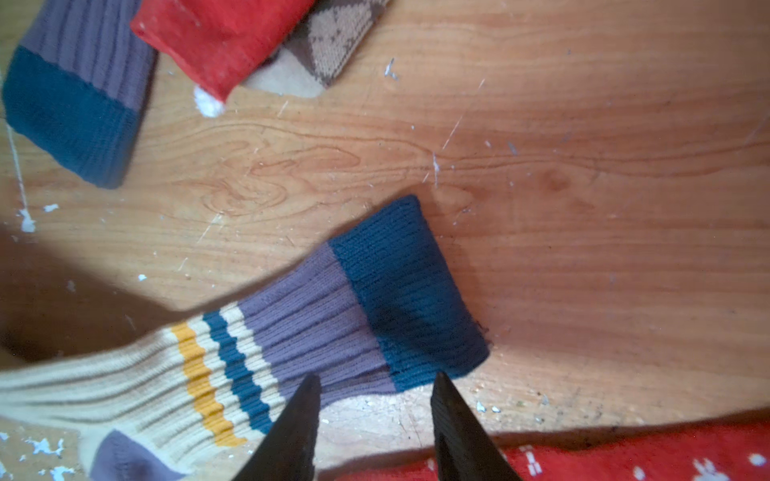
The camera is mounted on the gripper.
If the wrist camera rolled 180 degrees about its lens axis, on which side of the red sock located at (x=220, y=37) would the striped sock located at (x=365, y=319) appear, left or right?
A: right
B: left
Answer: B
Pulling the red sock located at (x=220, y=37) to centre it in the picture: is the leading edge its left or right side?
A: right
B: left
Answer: A
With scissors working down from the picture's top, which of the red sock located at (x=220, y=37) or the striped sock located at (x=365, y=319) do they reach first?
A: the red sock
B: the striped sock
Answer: A
